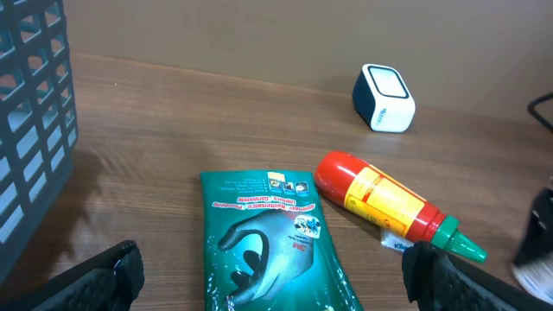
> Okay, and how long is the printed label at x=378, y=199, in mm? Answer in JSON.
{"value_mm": 72}
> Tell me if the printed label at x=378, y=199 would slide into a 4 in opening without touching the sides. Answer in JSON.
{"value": true}
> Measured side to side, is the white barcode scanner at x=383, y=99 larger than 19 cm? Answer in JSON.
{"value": false}
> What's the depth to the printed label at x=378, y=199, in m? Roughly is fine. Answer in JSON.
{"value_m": 0.30}
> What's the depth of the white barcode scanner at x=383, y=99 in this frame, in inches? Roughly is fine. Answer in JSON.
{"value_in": 20}
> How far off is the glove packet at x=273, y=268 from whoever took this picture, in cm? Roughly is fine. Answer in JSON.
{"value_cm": 25}
